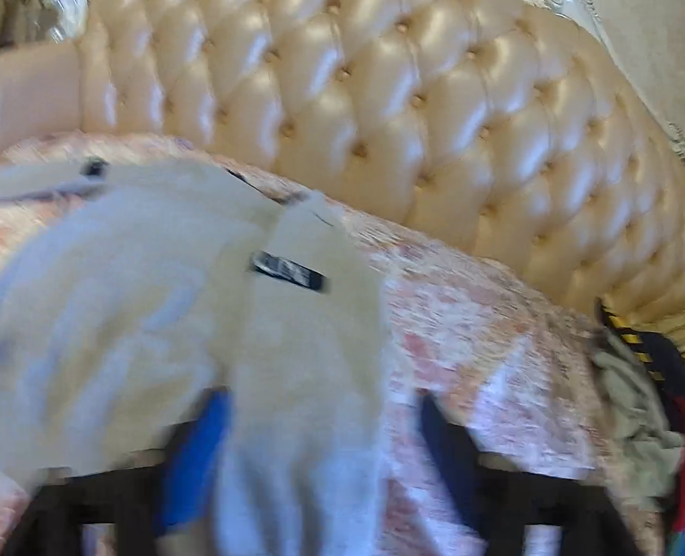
In three-dimensional space, how far apart are the sleeve at pixel (304, 420) and the point at (171, 272)? Use inches. Return JSON. -> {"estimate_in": 6.7}
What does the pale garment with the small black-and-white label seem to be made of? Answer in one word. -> Fabric
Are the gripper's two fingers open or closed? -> Open, spread apart
Work out how far the point at (535, 345) is from the camera's viewpoint. Use inches. Return JSON. -> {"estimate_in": 14.6}
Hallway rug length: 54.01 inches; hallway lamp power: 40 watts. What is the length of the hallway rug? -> The hallway rug is 54.01 inches long.
Camera-to-sleeve at pixel (304, 420) range? Use inches. Return JSON. -> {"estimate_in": 7.5}
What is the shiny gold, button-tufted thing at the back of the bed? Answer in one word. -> Headboard
